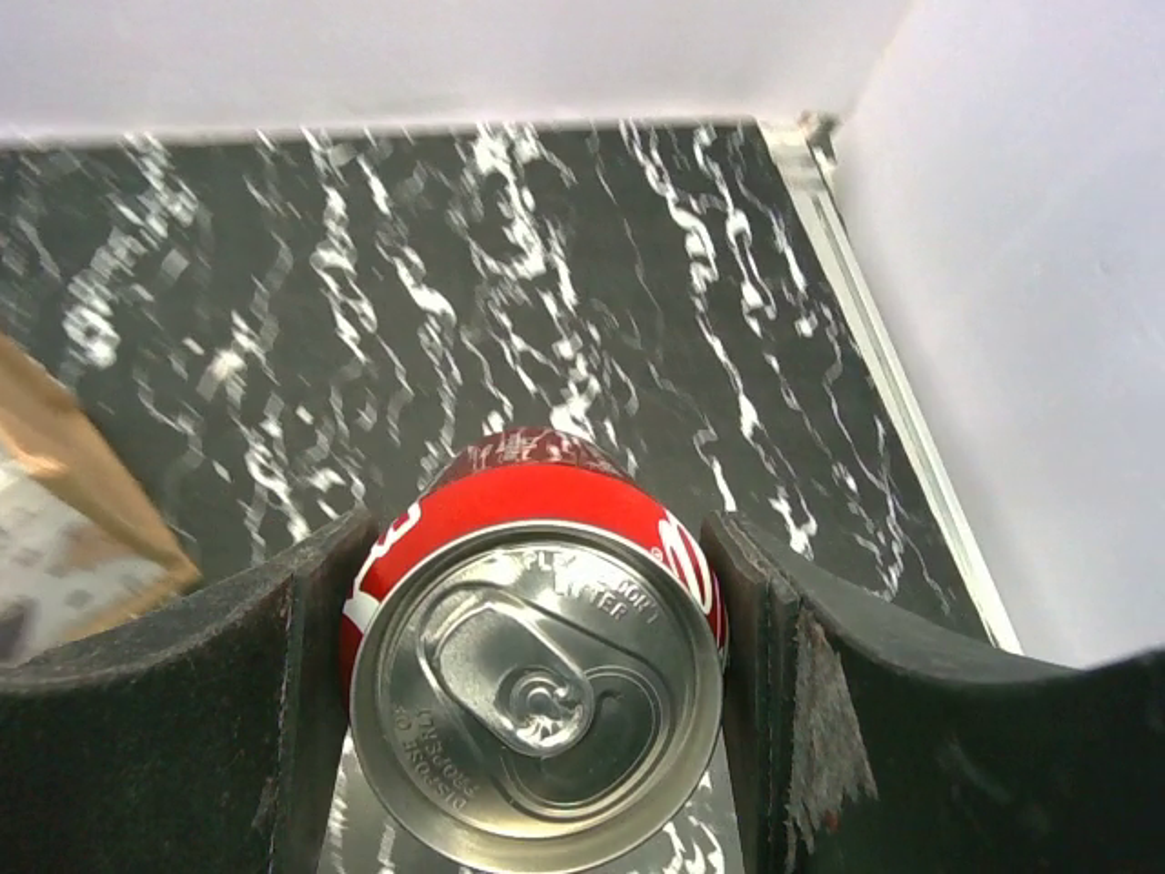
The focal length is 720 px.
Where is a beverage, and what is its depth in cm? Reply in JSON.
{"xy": [532, 683], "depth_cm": 10.3}
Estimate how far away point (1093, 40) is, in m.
0.422
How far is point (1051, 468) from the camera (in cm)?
46.3
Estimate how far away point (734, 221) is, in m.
0.593
